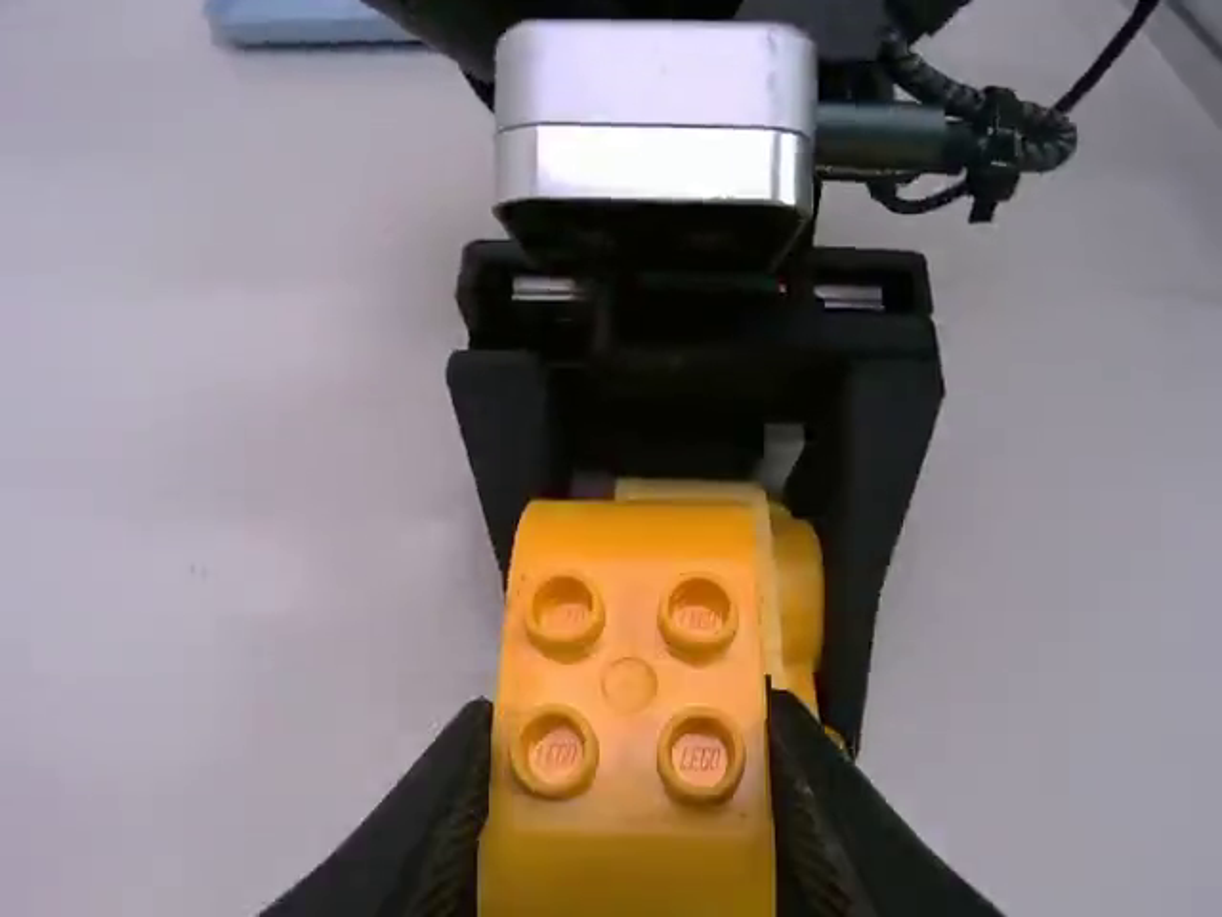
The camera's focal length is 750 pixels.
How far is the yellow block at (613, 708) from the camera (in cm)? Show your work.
True size ≈ 3.1 cm
Endpoints: (497, 707), (764, 710)
Size in the image = √((764 - 497)² + (710 - 707)²) = 267 px
Distance = focal length × true size / size in the image = 750 × 3.1 / 267 = 8.7 cm
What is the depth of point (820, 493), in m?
0.156
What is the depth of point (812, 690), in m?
0.135
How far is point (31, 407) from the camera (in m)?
0.237
